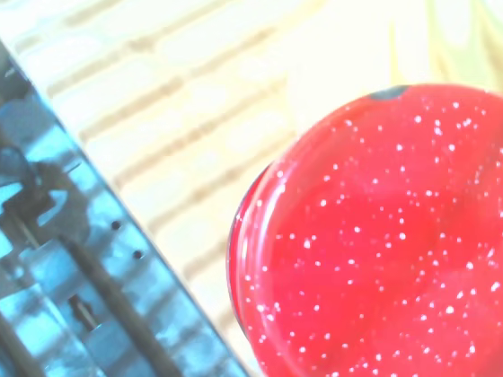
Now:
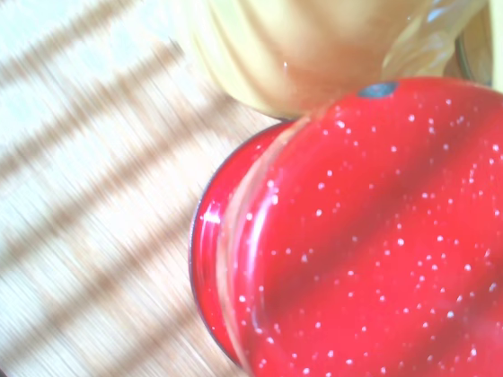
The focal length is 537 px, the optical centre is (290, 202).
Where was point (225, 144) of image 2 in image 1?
hidden
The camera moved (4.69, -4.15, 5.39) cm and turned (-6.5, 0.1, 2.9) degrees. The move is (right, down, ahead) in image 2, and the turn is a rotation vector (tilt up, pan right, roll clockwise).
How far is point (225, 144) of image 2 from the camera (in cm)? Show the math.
Match in image 1: hidden, so can't triangulate
Depth by eye ≈ 17.5 cm
